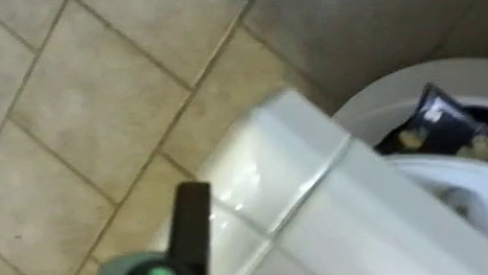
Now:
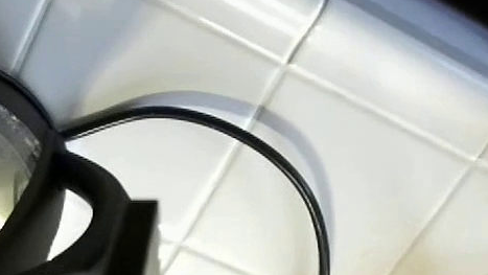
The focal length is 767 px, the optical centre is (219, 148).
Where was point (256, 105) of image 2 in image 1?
out of view
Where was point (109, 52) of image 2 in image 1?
out of view
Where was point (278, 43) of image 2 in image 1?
out of view
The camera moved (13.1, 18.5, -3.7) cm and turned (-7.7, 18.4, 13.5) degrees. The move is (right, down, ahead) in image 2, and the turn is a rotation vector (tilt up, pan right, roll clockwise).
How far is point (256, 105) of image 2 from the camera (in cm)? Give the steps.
Match in image 1: out of view, so can't triangulate
Depth by eye ≈ 51.7 cm
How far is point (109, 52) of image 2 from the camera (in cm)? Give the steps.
Match in image 1: out of view, so can't triangulate
Depth by eye ≈ 49.9 cm
